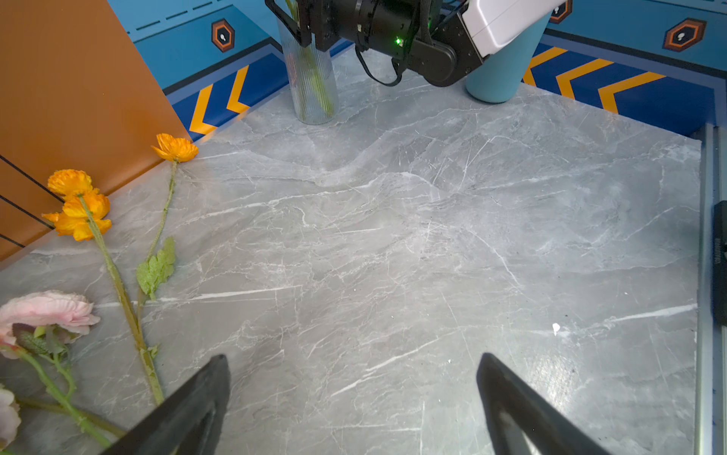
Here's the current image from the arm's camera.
The approach-axis offset between the TCP and the orange-bloomed stem at (122, 300) is 17.2 cm.
